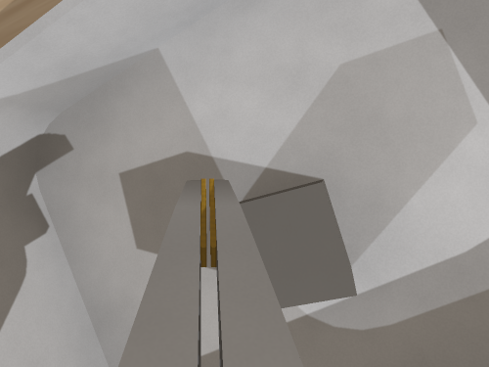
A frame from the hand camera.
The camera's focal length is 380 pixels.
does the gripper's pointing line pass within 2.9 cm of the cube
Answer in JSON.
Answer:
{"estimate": false}
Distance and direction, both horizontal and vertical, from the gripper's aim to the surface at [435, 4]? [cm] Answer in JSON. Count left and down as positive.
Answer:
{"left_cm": -9.6, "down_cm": -4.2}
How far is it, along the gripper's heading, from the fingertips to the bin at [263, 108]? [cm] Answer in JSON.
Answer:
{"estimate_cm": 6.7}
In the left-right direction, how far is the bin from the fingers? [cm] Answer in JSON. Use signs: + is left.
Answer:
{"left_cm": -2.7}
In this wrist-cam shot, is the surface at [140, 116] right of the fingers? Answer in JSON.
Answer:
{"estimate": false}
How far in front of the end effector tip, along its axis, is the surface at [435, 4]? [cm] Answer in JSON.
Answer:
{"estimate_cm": 7.0}
